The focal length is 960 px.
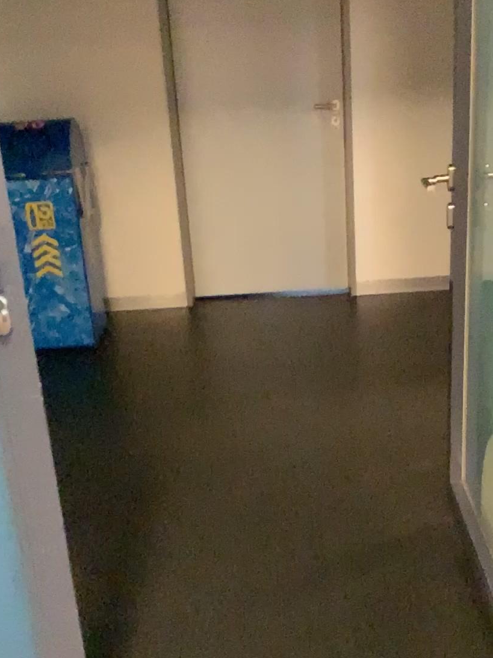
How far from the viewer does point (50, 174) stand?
468 cm

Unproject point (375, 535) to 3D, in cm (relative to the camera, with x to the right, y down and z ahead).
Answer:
(39, 63, 289)

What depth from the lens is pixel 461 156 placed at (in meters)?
2.54

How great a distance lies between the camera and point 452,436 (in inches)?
114

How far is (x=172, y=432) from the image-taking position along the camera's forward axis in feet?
12.3

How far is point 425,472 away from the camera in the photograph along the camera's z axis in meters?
3.27

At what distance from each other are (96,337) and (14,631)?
3.01 metres

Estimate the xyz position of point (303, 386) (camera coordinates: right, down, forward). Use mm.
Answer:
(245, 249, 4136)

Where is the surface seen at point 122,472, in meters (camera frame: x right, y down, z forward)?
(-0.44, 0.52, 3.43)

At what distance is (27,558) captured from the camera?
6.06ft

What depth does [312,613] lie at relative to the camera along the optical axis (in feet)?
8.25

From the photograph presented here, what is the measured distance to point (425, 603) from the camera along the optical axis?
2.51 meters

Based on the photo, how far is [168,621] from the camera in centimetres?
251
